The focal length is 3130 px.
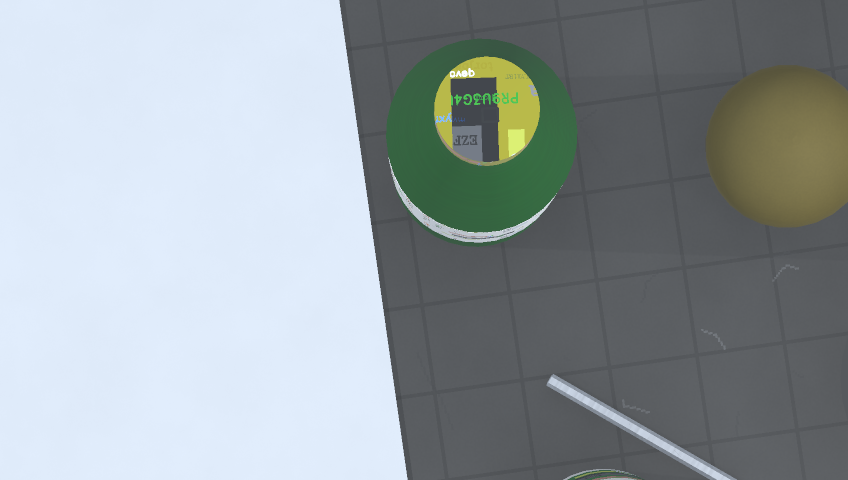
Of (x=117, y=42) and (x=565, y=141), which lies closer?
(x=565, y=141)

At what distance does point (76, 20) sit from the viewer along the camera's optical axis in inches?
78.26

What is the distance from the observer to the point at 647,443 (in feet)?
3.645

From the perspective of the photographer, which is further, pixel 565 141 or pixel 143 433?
pixel 143 433

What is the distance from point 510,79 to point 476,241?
0.616 ft

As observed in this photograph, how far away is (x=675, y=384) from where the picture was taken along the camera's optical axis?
1.114m

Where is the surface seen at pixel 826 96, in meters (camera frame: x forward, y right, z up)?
(1.069, 0.138, 0.049)

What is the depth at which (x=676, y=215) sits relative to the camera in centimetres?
111.7

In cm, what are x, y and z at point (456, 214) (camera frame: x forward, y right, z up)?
(97.0, 1.0, 0.8)

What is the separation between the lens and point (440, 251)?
1116 millimetres

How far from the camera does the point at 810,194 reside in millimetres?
1067

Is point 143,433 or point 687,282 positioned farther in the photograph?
point 143,433

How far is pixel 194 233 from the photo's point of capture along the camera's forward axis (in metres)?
1.982

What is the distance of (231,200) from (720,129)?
0.934 meters

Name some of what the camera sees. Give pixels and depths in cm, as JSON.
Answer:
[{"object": "ball", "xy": [781, 146], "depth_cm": 106.1}]

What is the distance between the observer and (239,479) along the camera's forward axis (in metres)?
1.976

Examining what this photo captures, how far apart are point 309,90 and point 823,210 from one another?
0.938m

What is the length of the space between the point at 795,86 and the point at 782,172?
0.100 feet
